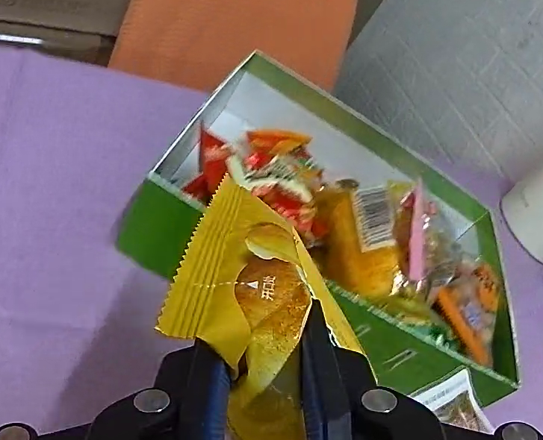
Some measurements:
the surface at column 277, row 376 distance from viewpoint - 0.102m
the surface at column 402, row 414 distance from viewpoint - 0.075m
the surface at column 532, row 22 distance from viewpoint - 0.687m
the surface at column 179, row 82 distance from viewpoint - 0.637m
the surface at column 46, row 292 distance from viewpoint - 0.221m
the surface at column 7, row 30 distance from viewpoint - 0.595m
